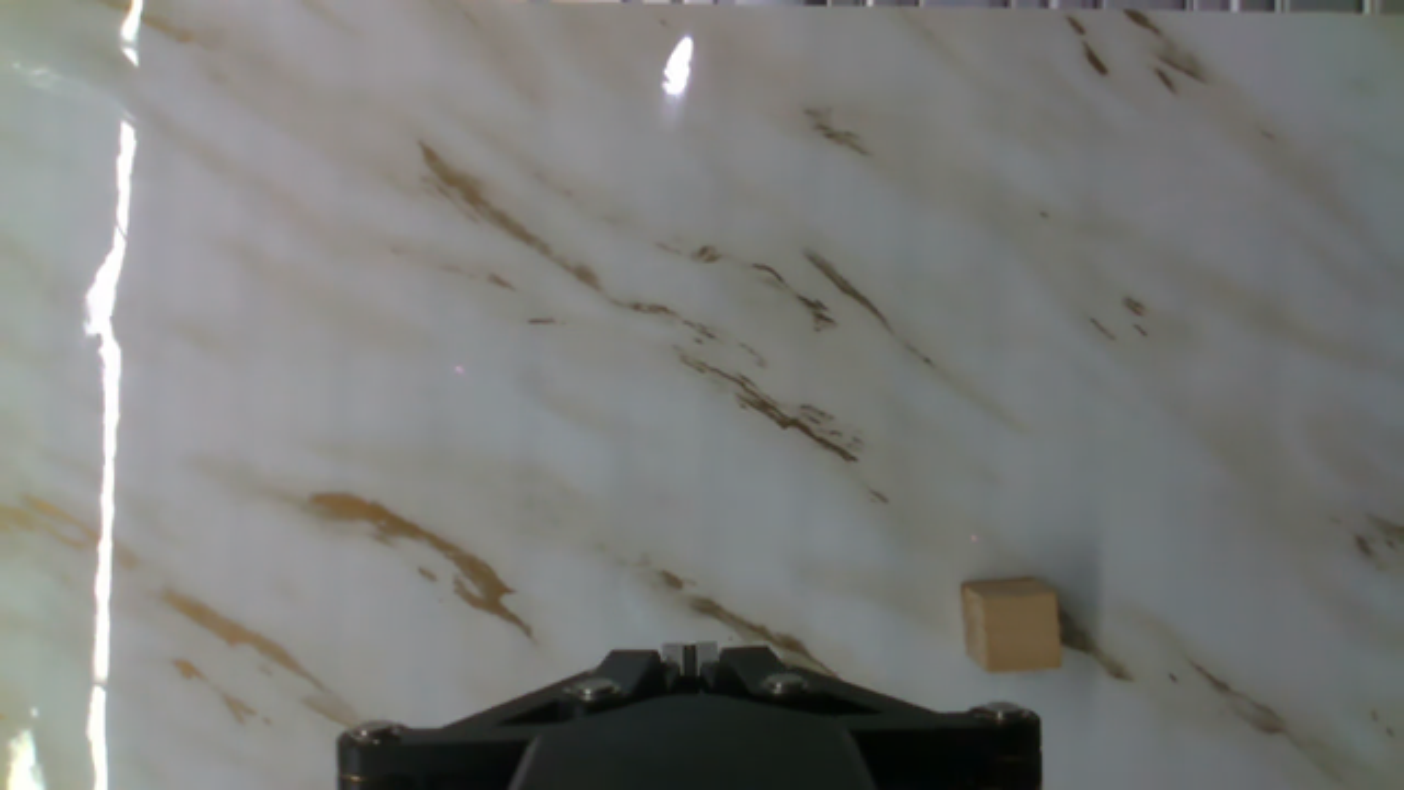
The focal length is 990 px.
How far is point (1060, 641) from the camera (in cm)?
42.0
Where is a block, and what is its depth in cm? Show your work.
Location: (1012, 604)
Opposite edges: (966, 629), (1058, 621)
Size in the image = sqrt((1058 - 966)**2 + (629 - 621)**2) = 92 px
Real size ~ 3.6 cm
Distance = focal length * real size / size in the image = 990 * 3.6 / 92 = 38.7 cm
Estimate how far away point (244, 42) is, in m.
0.420
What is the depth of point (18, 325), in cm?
41.7
